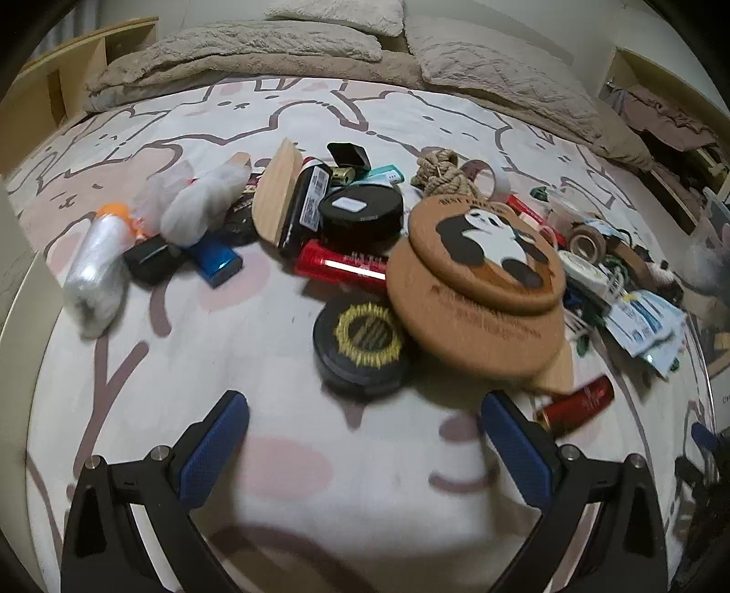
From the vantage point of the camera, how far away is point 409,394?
12.5 cm

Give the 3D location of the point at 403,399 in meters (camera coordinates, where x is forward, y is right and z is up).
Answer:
(0.123, 0.019, -0.039)

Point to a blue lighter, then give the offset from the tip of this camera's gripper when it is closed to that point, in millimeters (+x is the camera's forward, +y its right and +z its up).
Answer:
(215, 260), offset (16, -86, 66)

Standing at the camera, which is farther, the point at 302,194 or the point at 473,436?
the point at 302,194

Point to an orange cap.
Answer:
(114, 210)

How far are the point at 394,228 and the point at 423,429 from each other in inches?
4.05

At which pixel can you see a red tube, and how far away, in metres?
(342, 265), 0.139 metres

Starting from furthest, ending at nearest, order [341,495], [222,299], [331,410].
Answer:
1. [222,299]
2. [331,410]
3. [341,495]

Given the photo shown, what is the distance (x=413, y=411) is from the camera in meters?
0.120

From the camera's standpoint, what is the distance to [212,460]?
0.076 meters

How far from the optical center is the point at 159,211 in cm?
12.4

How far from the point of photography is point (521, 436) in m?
0.076

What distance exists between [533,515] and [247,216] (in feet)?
0.794

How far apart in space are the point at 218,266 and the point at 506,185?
22.7 centimetres

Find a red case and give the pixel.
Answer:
(580,404)

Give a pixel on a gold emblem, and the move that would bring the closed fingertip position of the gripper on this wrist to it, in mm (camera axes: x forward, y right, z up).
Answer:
(363, 342), offset (-11, 1, 22)

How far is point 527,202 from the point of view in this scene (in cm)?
25.6

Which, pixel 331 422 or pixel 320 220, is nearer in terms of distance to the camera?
pixel 331 422

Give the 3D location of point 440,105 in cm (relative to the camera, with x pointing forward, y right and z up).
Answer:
(40.7, 14.7, 39.3)

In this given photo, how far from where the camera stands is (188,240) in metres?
0.137

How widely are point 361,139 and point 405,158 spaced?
58 mm

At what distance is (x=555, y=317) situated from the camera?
11.6cm
